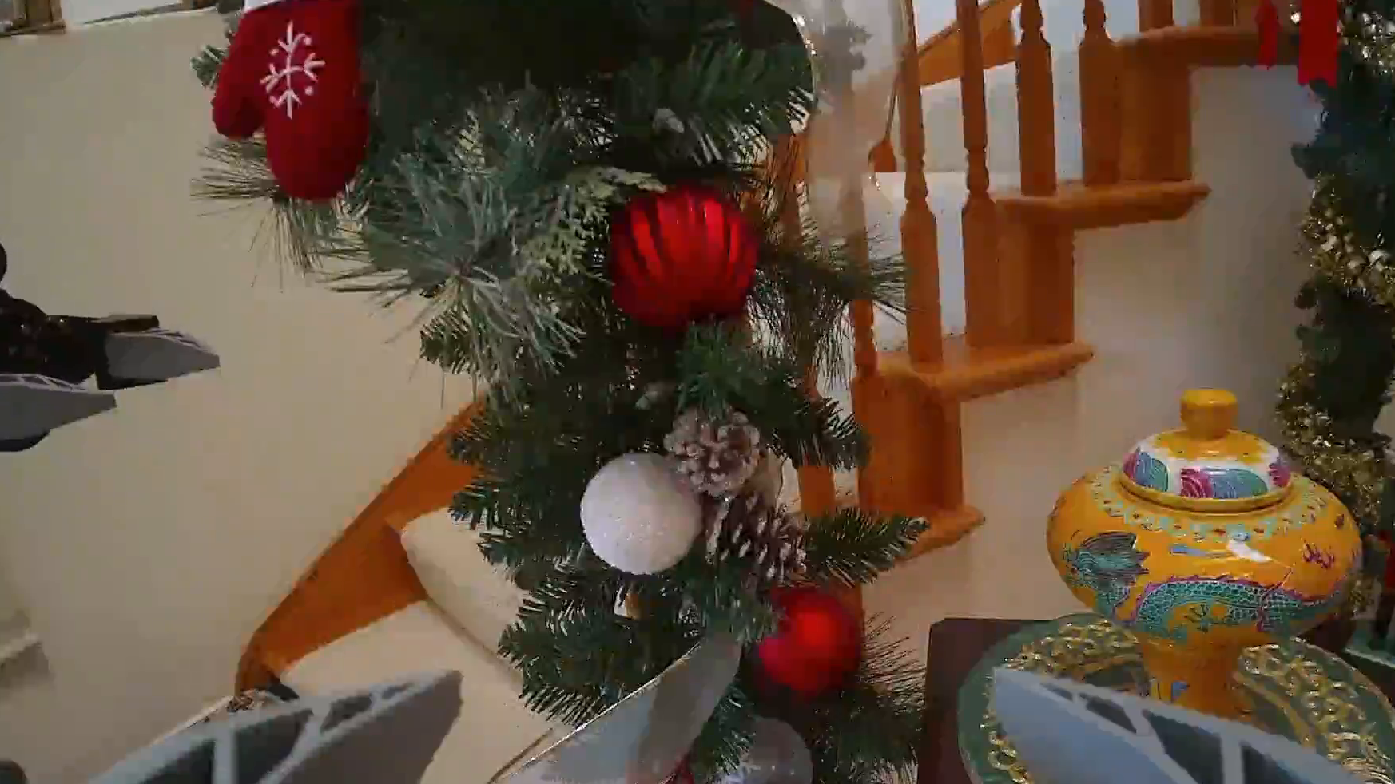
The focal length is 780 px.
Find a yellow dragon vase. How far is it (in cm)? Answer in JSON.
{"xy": [1219, 553], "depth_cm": 32.2}
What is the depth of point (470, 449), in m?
0.448
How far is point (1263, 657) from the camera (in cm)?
47.1
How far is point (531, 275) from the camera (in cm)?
31.7
